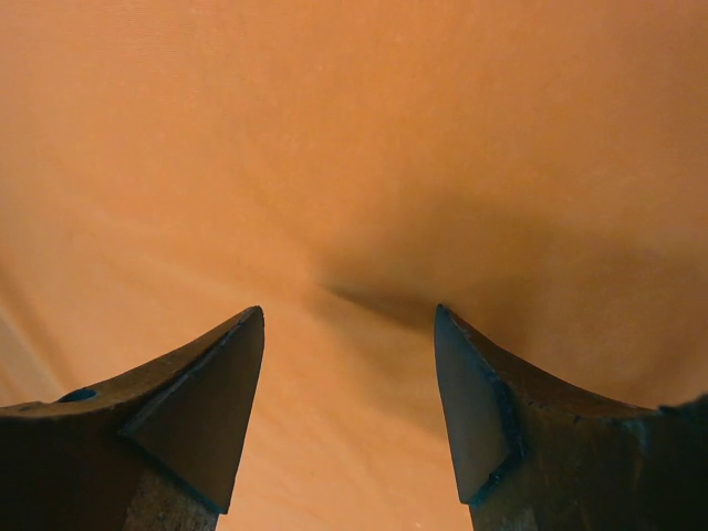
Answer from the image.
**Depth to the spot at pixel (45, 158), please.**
Around 0.211 m.

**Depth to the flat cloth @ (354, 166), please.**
Around 0.141 m.

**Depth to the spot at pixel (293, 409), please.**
Around 0.205 m.

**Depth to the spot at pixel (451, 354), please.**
Around 0.120 m.

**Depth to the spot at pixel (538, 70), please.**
Around 0.109 m.

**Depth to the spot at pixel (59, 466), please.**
Around 0.054 m.

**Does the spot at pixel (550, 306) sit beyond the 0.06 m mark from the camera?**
Yes.

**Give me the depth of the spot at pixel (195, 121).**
Around 0.162 m.

